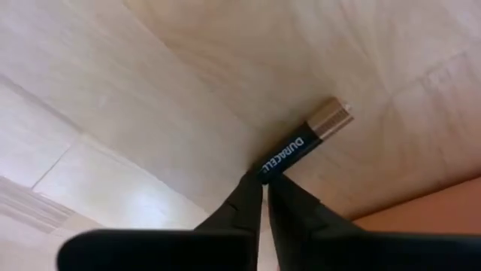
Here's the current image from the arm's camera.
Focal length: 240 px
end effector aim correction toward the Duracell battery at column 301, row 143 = 8 millimetres to the right / 28 millimetres up.
